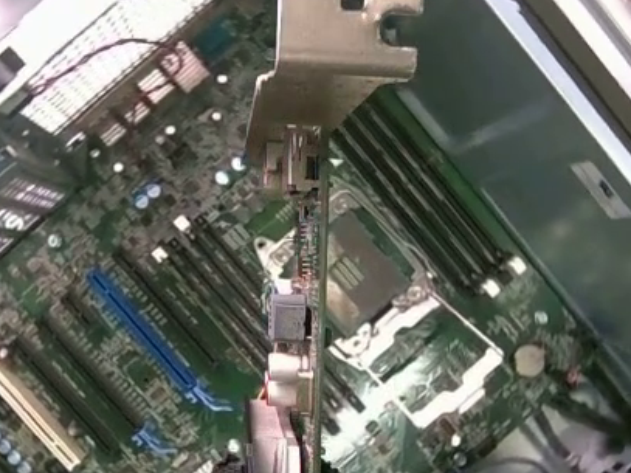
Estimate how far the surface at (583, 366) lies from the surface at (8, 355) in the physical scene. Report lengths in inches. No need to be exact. They're about 14 inches apart.
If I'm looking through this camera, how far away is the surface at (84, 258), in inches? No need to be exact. I'd estimate 14 inches.
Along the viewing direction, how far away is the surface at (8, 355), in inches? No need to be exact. About 14 inches from the camera.
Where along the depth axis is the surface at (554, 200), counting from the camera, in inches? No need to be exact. Its depth is about 13 inches.
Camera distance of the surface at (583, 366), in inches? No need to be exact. Its depth is about 16 inches.
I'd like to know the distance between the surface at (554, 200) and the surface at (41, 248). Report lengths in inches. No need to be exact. roughly 11 inches
